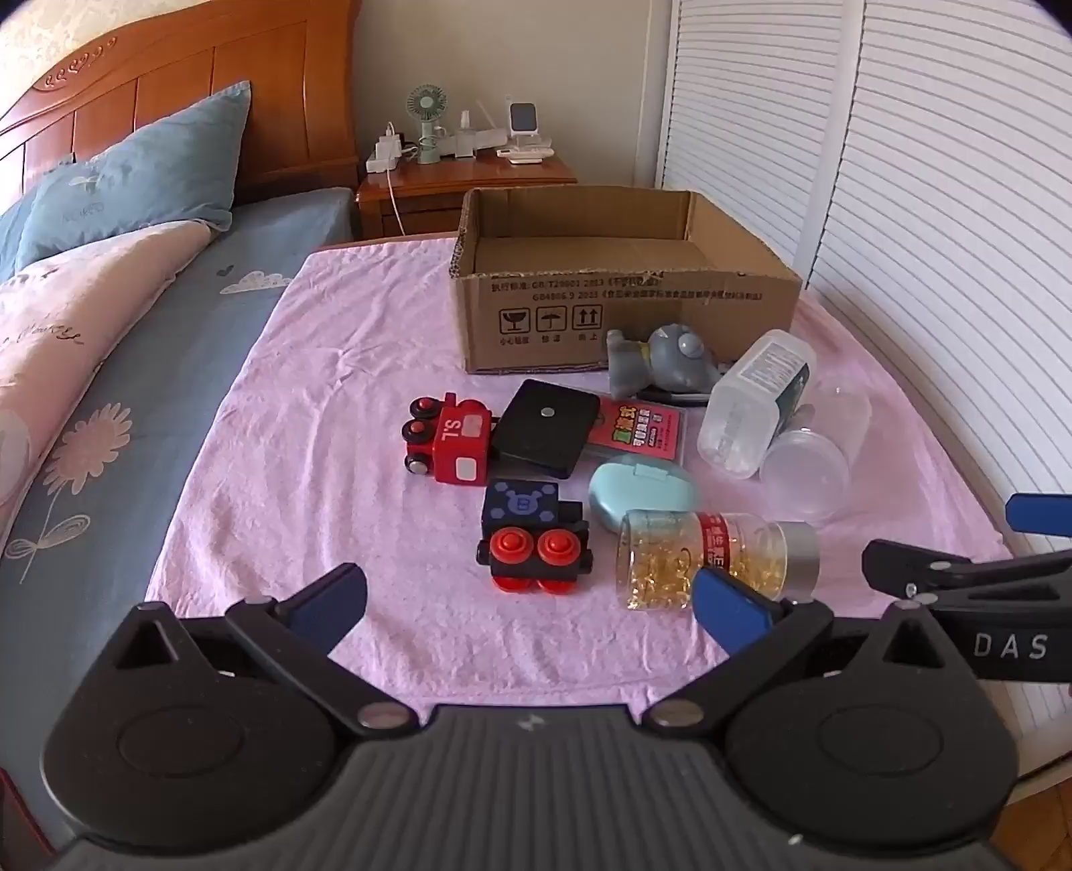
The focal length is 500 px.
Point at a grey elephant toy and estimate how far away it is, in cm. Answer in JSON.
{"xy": [671, 361], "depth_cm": 29.1}
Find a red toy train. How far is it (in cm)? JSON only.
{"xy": [448, 433], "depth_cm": 26.8}
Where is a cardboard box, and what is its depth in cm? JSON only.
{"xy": [515, 291], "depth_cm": 30.4}
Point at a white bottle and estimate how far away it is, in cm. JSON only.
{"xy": [754, 400], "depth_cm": 24.5}
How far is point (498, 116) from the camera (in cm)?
114.6
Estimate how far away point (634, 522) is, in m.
0.206
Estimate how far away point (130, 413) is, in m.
0.446
